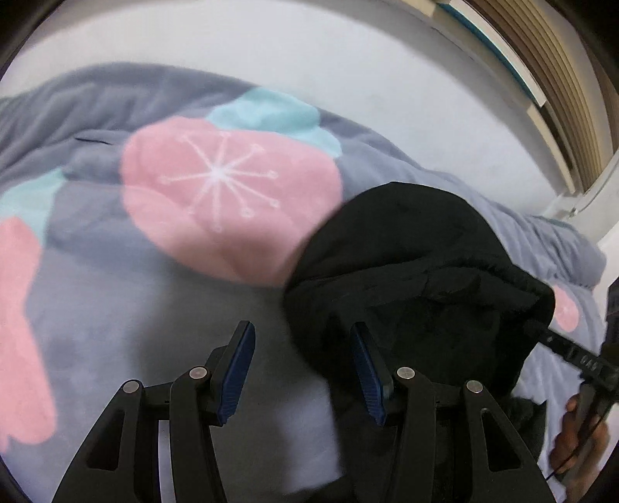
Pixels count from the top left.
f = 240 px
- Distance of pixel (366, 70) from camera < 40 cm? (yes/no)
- yes
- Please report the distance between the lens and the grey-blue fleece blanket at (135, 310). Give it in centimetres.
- 11.4 cm
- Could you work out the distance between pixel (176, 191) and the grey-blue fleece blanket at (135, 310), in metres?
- 0.087 m
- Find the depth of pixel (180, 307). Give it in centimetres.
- 12.9 cm
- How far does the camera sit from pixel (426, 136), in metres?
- 0.279 m
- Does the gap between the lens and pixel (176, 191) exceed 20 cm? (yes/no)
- no
